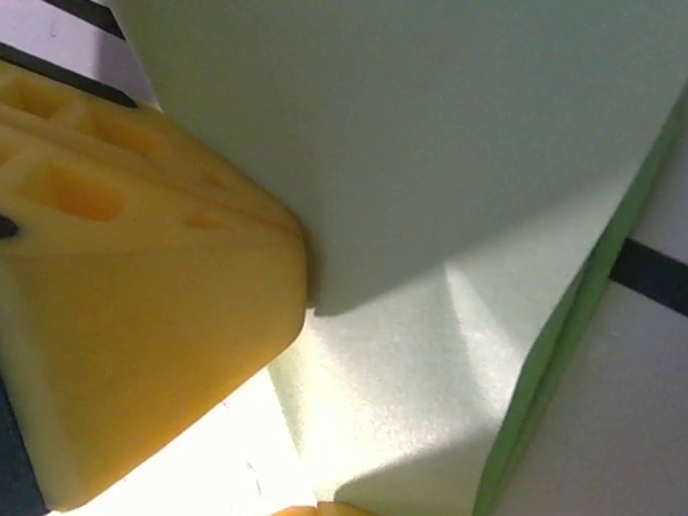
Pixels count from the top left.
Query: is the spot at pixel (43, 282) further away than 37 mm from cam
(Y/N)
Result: Y.
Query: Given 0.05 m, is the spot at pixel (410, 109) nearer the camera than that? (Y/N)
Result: N.
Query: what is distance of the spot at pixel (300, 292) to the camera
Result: ~8.1 cm.
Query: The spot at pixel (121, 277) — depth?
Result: ~6.0 cm.
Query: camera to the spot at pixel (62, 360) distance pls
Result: ~5.9 cm.
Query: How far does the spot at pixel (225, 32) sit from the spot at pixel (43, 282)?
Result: ~4.5 cm.
